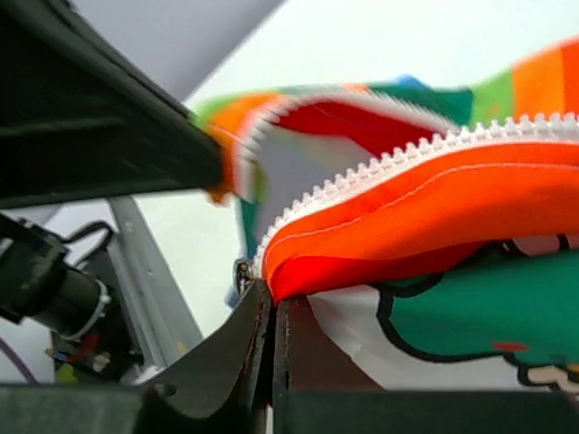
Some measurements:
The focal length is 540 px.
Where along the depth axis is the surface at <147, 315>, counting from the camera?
50.8 cm
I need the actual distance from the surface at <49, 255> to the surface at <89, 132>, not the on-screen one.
34.9 cm
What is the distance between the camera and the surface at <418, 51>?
50.7 cm
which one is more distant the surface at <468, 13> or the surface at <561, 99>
the surface at <468, 13>
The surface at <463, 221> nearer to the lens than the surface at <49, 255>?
yes
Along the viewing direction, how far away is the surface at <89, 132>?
17.2 cm
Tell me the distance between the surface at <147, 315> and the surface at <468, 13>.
41.3 cm
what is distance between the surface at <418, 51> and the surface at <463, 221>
41.8 cm
